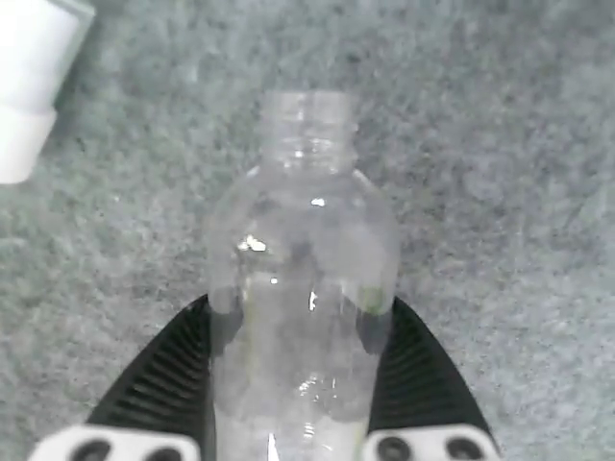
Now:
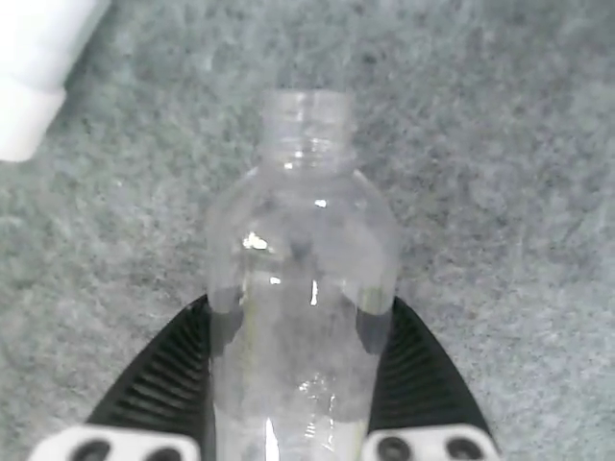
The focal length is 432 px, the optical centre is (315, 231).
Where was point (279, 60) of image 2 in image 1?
[263, 65]
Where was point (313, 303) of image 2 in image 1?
[312, 304]
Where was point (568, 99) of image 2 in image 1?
[558, 84]
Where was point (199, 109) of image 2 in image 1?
[188, 121]
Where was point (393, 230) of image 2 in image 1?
[390, 227]
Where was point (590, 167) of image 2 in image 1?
[587, 152]
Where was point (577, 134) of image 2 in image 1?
[570, 120]
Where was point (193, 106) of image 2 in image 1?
[182, 117]
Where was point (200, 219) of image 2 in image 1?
[197, 228]
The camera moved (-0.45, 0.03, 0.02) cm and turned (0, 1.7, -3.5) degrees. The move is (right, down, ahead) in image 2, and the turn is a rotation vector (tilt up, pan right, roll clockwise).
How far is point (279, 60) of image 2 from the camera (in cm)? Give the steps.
In image 1: (263, 65)
Lens distortion: small
With the camera's turn undone = (263, 65) rotated by (0, -1.7, 3.5) degrees = (260, 61)
Shift in x = 260 - 279 = -19 px
Pixels from centre = 260 - 315 = -55 px
Depth = (focal length * move right - pixels from centre * move ahead) / shift = (432 * (-0.45) - (-55) * 0.02) / (-19) = (-194.4 - (-1.1)) / (-19) = -193.3 / (-19) = 10.2 cm
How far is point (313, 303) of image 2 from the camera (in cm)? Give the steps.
In image 1: (312, 304)
Lens distortion: small
With the camera's turn undone = (312, 304) rotated by (0, -1.7, 3.5) degrees = (295, 303)
Shift in x = 295 - 313 = -18 px
Pixels from centre = 295 - 315 = -20 px
Depth = (focal length * move right - pixels from centre * move ahead) / shift = (432 * (-0.45) - (-20) * 0.02) / (-18) = (-194.4 - (-0.4)) / (-18) = -194 / (-18) = 10.8 cm
